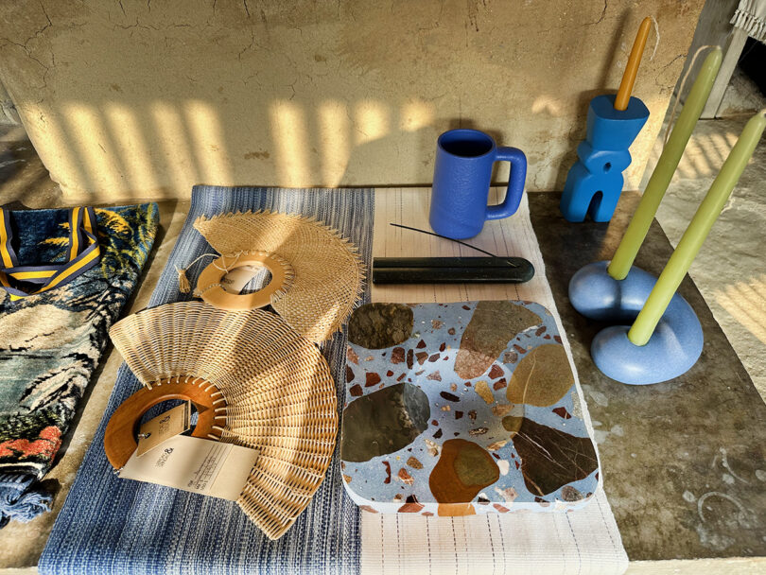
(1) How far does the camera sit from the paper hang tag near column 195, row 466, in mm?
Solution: 681 mm
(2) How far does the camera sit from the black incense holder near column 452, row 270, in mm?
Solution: 886 mm
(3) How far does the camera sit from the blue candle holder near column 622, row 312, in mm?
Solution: 814 mm
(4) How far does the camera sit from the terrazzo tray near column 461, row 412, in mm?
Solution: 700 mm
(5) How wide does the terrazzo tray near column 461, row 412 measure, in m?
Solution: 0.277 m
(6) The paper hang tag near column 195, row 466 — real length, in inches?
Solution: 5.3 in
